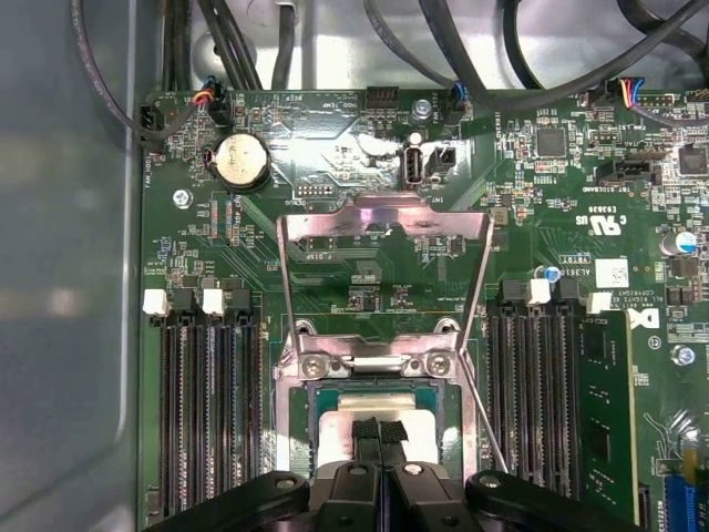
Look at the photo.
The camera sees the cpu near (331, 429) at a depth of 0.156 m.
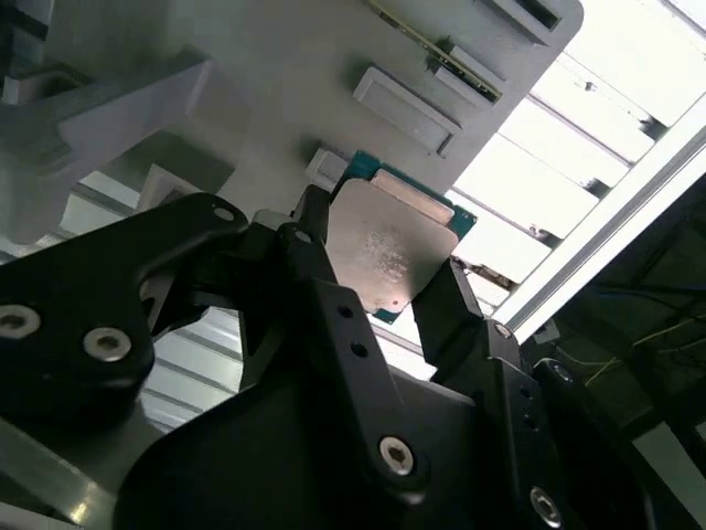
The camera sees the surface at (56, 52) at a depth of 0.221 m.
